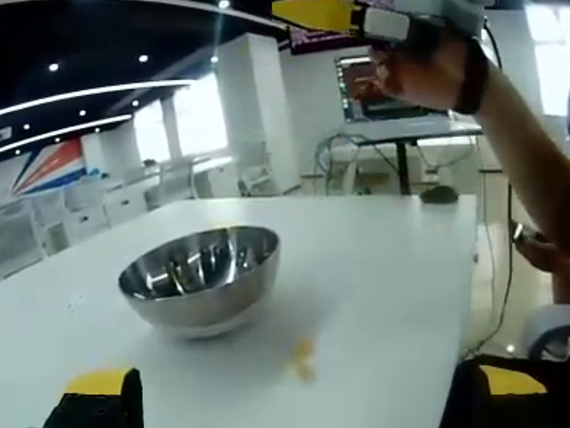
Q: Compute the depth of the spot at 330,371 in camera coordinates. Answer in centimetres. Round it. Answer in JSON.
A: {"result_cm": 25}
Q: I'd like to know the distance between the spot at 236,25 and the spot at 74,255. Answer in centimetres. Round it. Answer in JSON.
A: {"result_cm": 415}
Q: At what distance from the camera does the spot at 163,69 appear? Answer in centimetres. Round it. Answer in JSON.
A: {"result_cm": 486}
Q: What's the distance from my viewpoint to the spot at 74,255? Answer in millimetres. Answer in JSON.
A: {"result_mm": 811}
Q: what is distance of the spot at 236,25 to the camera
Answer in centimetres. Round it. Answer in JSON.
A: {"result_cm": 383}
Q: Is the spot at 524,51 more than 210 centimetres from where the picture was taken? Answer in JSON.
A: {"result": true}
